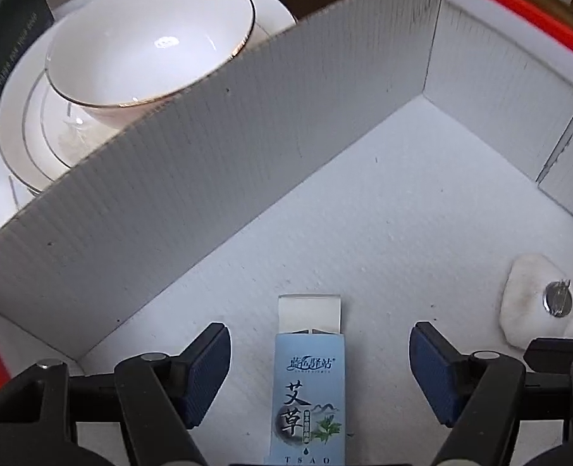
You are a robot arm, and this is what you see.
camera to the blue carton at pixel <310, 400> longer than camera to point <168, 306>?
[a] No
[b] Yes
[a]
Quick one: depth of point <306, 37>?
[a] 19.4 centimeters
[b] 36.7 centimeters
[a]
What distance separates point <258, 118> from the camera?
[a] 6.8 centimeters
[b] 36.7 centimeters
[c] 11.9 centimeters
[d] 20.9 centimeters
[d]
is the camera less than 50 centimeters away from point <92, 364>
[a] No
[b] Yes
[b]
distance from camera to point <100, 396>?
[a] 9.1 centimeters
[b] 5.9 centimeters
[a]
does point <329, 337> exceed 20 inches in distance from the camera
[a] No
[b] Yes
[a]
